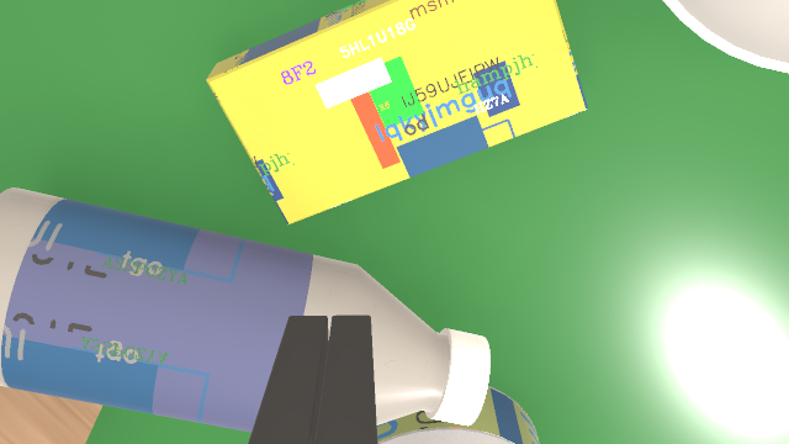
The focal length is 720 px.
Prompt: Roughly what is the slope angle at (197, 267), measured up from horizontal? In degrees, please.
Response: approx. 71°

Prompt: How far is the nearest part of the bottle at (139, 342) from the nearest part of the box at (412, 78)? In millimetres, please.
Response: approx. 8mm

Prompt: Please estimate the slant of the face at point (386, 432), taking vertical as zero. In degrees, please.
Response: approx. 0°

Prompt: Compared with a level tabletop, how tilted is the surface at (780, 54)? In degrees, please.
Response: approx. 81°

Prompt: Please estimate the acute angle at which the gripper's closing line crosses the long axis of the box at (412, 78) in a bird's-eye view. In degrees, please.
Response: approx. 22°

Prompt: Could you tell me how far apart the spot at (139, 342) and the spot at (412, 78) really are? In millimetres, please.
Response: approx. 105mm

